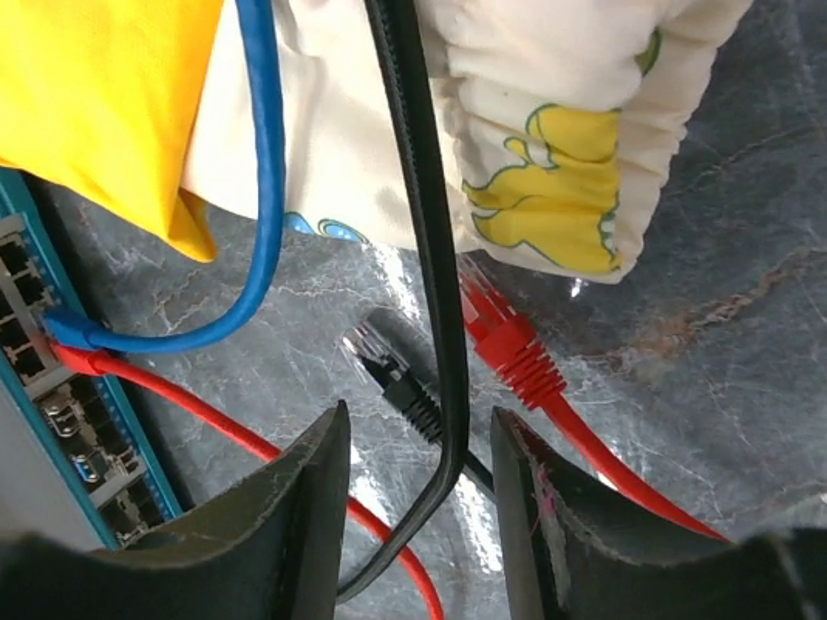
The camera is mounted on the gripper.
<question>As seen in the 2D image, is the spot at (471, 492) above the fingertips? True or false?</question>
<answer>False.</answer>
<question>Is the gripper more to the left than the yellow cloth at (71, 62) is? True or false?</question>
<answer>false</answer>
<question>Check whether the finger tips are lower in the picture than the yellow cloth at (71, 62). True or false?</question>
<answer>True.</answer>
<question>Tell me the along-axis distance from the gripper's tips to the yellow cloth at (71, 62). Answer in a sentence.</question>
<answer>In the gripper's forward direction, the gap from the tips to the yellow cloth at (71, 62) measures 40 mm.</answer>
